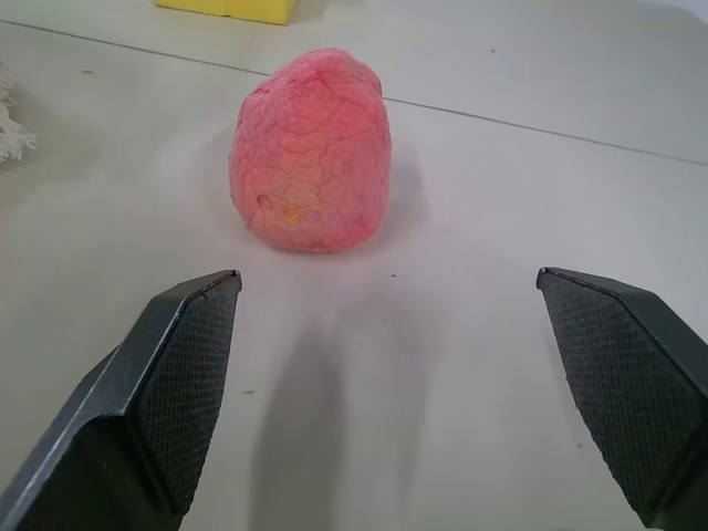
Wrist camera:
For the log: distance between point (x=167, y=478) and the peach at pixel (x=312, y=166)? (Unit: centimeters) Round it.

Estimated: 10 cm.

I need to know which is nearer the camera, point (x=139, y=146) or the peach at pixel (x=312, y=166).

Pretty sure it's the peach at pixel (x=312, y=166).

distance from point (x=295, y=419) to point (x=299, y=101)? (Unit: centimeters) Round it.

They're about 9 cm apart.

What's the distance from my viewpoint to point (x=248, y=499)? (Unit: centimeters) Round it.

It's 10 cm away.

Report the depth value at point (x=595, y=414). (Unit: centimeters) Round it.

Looks like 8 cm.

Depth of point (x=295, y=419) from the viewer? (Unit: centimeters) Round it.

12 cm from the camera.

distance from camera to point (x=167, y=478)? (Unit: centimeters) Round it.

The camera is 6 cm from point (x=167, y=478).

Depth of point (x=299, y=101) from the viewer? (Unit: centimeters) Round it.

Point (x=299, y=101) sits about 13 cm away.

